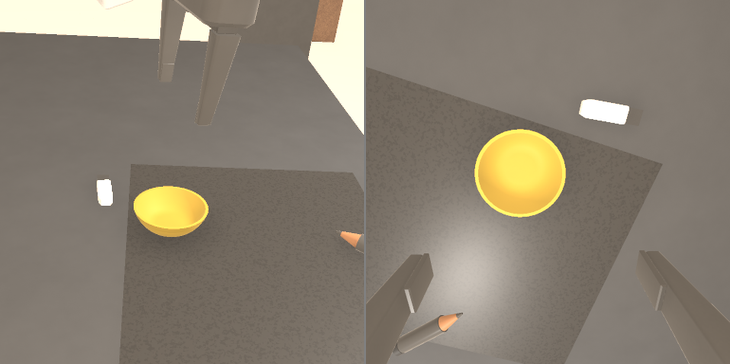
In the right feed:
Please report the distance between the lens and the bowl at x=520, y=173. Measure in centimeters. 24.3 centimeters
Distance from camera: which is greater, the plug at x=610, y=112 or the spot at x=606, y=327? the spot at x=606, y=327
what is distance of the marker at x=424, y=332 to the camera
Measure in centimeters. 27.5 centimeters
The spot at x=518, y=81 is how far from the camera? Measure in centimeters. 22.3 centimeters
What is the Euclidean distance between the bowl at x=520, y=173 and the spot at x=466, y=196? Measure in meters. 0.061 meters
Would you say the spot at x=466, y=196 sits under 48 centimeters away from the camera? yes
